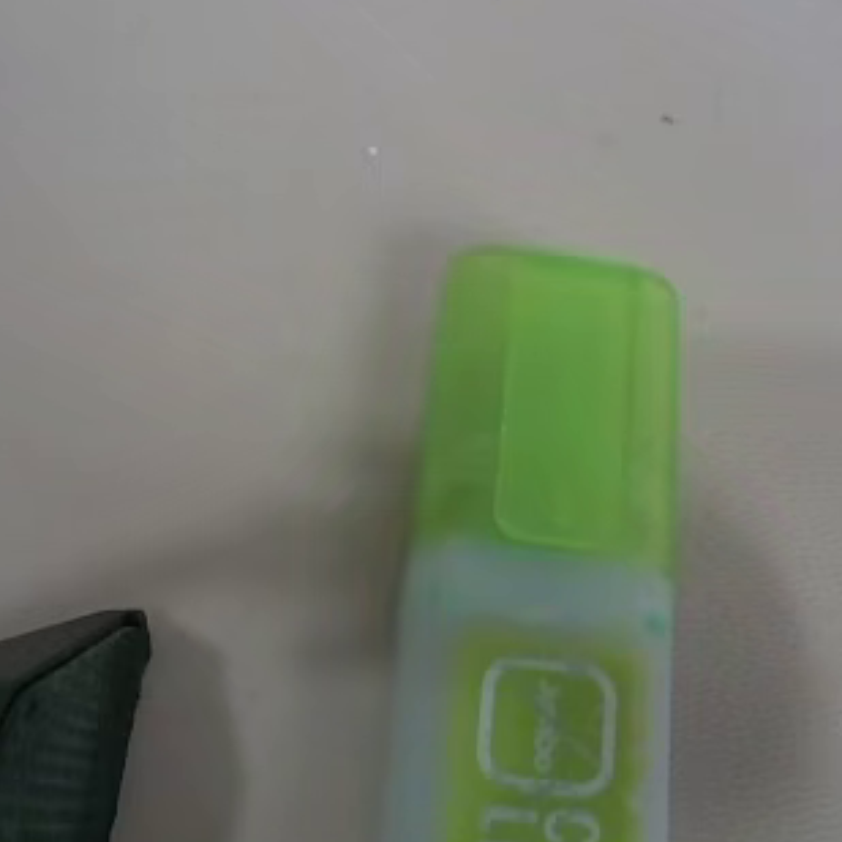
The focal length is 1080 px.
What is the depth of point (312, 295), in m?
0.118
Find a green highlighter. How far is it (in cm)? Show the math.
Position in the image: (527, 810)
Opposite edges: (395, 729), (667, 743)
Span in the image = sqrt((667 - 395)^2 + (743 - 729)^2) = 272 px
Physical span: about 2.3 cm
Distance from the camera = focal length * physical span / span in the image = 1080 * 2.3 / 272 = 9.1 cm
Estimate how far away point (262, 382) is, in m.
0.113
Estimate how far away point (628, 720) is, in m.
0.089
